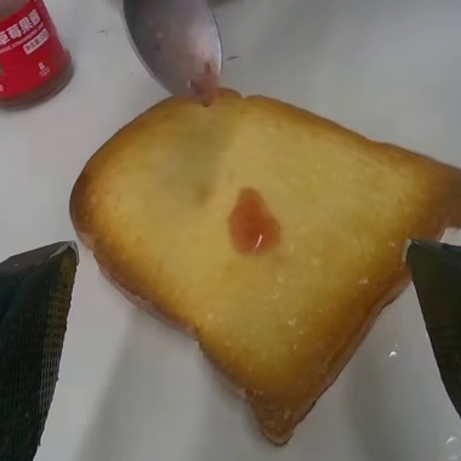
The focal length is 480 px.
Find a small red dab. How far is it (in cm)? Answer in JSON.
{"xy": [255, 229], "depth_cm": 16.7}
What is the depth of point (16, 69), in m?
0.255
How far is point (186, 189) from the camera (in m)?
0.185
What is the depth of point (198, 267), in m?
0.162
